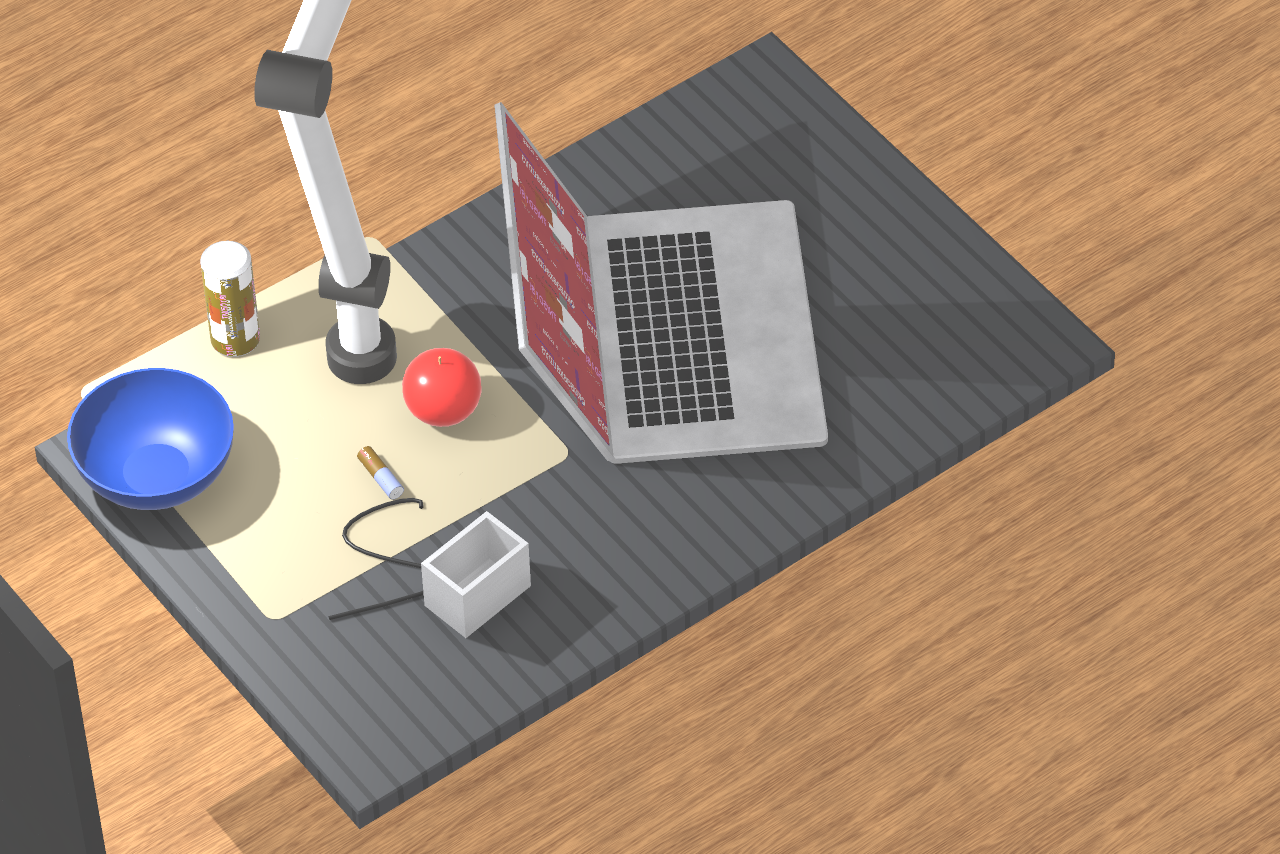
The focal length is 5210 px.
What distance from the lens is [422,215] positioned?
6.530m

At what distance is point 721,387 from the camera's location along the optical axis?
215.62 inches

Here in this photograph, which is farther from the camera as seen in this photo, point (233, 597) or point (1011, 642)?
point (1011, 642)

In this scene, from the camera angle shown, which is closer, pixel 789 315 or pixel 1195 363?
pixel 789 315

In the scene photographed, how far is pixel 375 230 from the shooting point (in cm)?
651.5

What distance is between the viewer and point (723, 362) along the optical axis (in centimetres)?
549.8

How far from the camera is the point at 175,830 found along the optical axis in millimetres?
5941

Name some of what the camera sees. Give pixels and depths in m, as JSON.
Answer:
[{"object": "can", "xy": [230, 298], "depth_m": 5.454}]

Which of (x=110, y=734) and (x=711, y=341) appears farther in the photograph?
(x=110, y=734)

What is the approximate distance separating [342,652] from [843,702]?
93.2 cm

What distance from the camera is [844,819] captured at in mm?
5933

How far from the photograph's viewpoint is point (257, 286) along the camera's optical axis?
646.0 centimetres

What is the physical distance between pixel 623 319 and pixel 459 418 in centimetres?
22.7

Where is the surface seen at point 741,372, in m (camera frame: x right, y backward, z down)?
(0.107, -5.490, -0.057)

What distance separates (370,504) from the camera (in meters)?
5.402

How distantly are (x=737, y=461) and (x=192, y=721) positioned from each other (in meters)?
0.921

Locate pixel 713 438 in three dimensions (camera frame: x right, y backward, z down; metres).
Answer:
(0.077, -5.434, 0.012)

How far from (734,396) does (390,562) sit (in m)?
0.411
